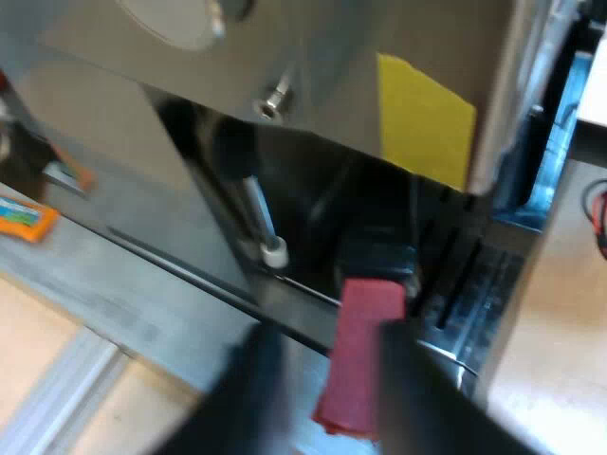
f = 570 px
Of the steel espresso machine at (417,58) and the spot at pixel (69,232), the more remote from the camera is the spot at pixel (69,232).
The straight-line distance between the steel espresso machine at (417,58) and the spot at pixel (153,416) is 0.096 m.
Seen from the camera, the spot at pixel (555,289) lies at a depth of 0.380 m.
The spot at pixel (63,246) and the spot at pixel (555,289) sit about 0.321 m from each other.
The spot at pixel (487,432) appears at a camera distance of 0.080 m.
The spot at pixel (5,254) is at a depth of 0.374 m.
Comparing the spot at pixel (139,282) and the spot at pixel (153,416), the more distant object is the spot at pixel (139,282).
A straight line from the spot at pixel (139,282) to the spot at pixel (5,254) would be 0.096 m long.
